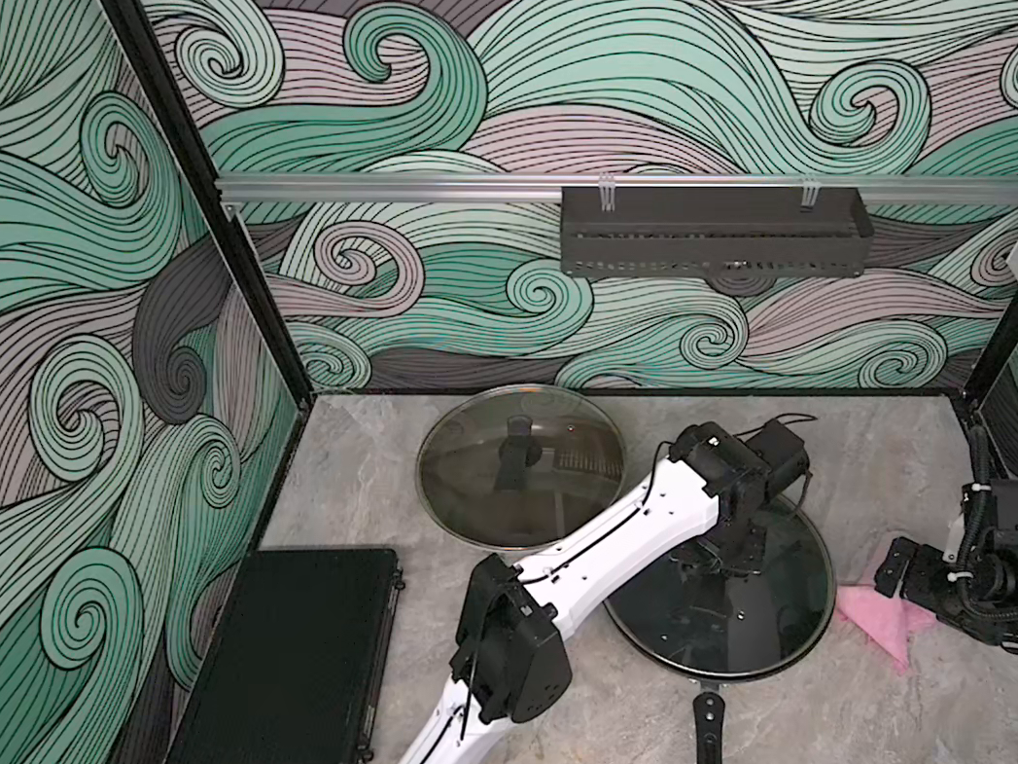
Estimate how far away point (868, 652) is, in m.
0.931
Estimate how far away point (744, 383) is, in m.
1.265
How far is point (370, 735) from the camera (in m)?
0.844
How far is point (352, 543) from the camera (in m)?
1.045
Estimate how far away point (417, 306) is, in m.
1.151
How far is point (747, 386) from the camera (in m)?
1.273
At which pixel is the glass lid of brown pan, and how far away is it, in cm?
(504, 468), 91.4 cm
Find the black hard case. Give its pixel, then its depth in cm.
(300, 638), 88.8 cm
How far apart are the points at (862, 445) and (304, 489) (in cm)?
90.2
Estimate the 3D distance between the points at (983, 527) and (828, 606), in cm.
26.5
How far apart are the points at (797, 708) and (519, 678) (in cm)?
47.9
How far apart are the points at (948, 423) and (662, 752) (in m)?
0.744
